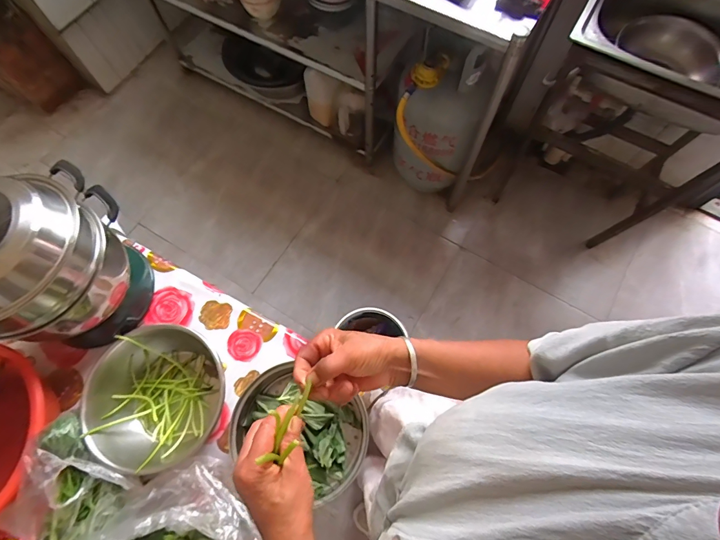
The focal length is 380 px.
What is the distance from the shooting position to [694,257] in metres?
1.617

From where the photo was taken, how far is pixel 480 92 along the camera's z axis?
116.6 cm

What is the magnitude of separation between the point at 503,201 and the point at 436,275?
43.7 cm

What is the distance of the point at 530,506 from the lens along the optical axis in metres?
0.251

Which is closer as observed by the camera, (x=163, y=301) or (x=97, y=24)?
(x=163, y=301)

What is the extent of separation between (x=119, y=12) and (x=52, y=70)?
398 mm

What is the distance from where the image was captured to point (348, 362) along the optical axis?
1.259ft

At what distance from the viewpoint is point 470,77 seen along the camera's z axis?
112.7 centimetres

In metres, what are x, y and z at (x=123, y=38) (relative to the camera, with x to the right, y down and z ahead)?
(-1.093, -1.071, 1.771)

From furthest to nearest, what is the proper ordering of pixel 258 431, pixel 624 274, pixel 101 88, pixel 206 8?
pixel 101 88, pixel 624 274, pixel 206 8, pixel 258 431

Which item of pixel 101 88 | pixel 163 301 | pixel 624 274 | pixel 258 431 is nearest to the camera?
pixel 258 431

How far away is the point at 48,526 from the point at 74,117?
1830mm

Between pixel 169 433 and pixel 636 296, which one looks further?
pixel 636 296

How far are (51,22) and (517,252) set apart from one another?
2053mm

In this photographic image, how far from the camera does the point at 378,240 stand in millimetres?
1568

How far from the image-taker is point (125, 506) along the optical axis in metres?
0.718

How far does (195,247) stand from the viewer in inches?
65.25

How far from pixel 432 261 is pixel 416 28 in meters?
0.820

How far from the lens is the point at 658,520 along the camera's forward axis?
7.45 inches

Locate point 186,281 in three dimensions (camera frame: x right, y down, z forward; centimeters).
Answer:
(-43.4, 2.8, 95.7)

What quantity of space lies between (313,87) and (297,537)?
144.3 centimetres

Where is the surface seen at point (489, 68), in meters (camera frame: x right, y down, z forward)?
(0.358, -0.558, 1.061)
